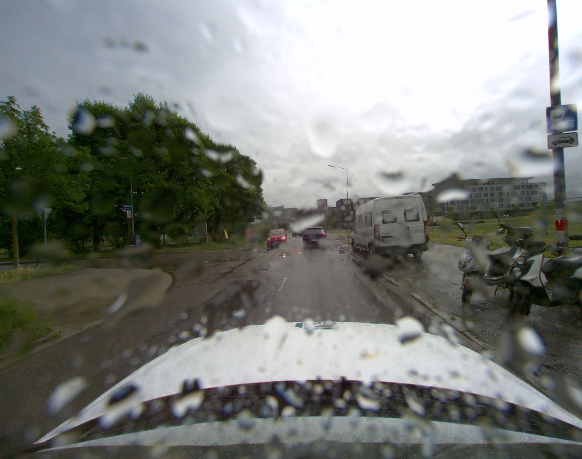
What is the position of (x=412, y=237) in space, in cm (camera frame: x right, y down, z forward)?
(453, 31, 915)

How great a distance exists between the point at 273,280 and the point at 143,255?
1660cm

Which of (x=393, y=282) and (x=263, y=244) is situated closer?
(x=393, y=282)

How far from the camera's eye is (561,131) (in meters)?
3.70

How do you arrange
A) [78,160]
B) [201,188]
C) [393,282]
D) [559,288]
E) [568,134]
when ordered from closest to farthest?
[559,288] → [568,134] → [393,282] → [78,160] → [201,188]

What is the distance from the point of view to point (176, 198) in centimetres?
2719

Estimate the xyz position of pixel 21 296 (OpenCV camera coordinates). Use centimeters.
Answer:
(-436, 108, 460)

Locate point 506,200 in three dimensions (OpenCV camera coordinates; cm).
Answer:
(379, -50, 416)

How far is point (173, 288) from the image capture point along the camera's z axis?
773 cm

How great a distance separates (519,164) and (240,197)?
30344mm

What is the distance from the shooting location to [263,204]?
3480 cm

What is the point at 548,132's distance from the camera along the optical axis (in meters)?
3.76

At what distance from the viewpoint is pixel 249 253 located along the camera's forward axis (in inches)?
675

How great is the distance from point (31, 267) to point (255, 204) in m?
27.2

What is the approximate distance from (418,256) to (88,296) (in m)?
10.7

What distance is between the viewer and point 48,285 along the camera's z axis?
9.03 m

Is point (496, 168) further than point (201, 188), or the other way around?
point (201, 188)

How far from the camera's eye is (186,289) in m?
7.24

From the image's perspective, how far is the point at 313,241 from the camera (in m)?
17.7

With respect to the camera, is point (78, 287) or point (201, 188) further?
point (201, 188)

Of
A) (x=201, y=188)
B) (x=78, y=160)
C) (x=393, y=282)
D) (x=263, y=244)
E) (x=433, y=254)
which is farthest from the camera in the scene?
(x=201, y=188)

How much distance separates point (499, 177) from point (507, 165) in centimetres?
23

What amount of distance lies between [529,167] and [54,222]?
31963 millimetres
